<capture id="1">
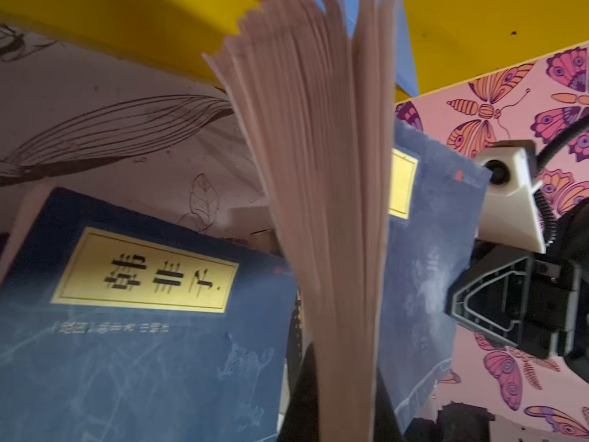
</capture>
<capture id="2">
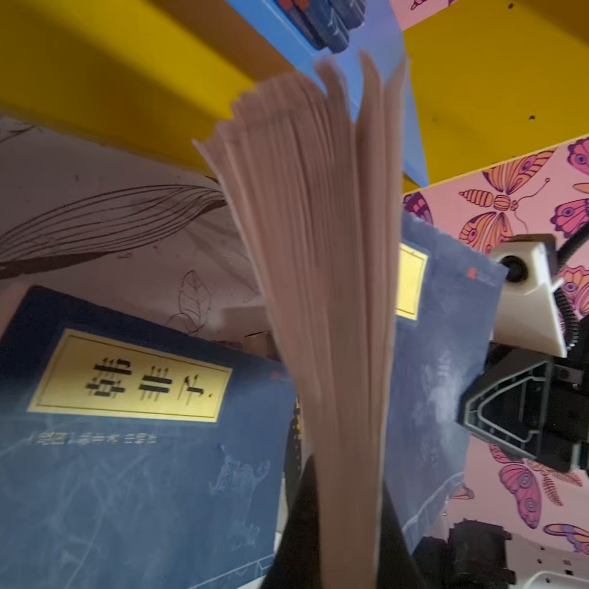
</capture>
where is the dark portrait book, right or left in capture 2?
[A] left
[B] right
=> A
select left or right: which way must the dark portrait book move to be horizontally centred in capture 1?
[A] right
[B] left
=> A
